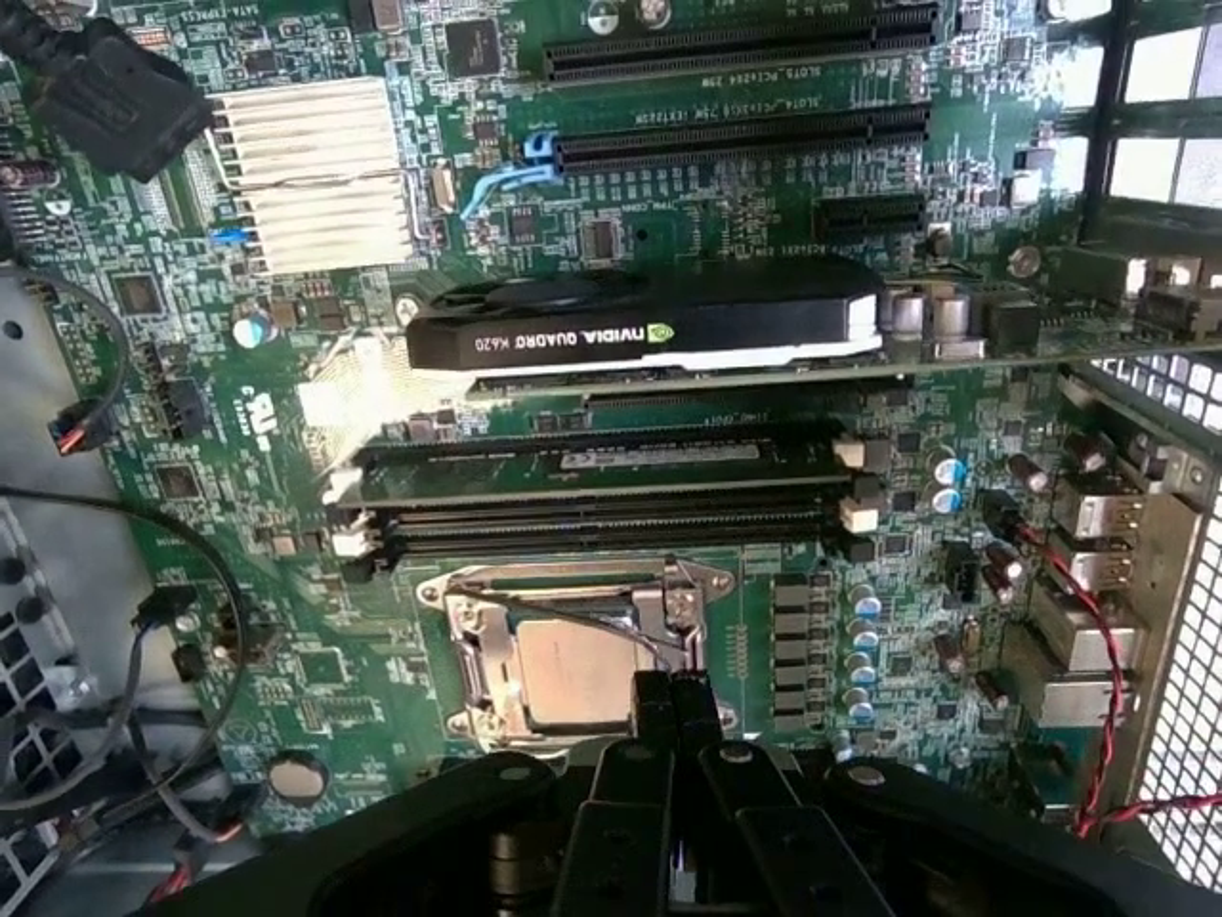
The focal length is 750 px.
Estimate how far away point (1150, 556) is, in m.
0.20
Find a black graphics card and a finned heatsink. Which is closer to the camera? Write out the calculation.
Black graphics card: at (722, 316), depth ≈ 13.5 cm
Finned heatsink: at (308, 151), depth ≈ 18.7 cm
Compare the depths: 13.5 < 18.7
Closer: black graphics card
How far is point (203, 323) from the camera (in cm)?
21.5
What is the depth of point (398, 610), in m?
0.25
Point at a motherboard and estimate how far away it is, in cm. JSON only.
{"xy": [774, 524], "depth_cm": 22.6}
